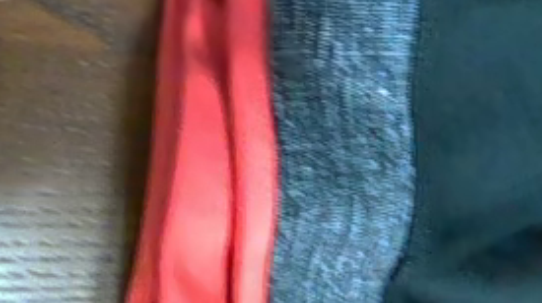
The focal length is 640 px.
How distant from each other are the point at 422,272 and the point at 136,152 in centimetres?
9.4

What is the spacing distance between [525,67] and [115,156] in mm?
124

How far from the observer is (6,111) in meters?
0.143

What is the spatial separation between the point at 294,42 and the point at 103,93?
4.7cm

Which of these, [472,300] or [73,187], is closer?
[73,187]

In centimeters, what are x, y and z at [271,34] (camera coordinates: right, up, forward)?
(0.0, 2.7, 14.9)

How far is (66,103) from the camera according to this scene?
0.148 metres

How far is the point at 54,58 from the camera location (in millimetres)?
145

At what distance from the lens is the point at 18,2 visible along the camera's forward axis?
14.0 cm

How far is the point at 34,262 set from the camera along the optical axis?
0.498ft

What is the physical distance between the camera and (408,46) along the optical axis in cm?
17.0

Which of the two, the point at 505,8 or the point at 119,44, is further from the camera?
the point at 505,8

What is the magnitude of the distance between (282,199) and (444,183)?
0.061m

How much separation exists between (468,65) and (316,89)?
0.186ft

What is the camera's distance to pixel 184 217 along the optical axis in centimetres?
14.7

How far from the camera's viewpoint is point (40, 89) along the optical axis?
0.145 metres

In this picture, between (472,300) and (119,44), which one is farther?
(472,300)

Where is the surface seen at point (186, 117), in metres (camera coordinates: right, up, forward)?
(-0.019, 0.008, 0.146)

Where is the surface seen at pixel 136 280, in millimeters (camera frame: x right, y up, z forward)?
(-33, -32, 157)

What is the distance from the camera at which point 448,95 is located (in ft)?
0.613

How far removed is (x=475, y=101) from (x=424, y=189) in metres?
0.031
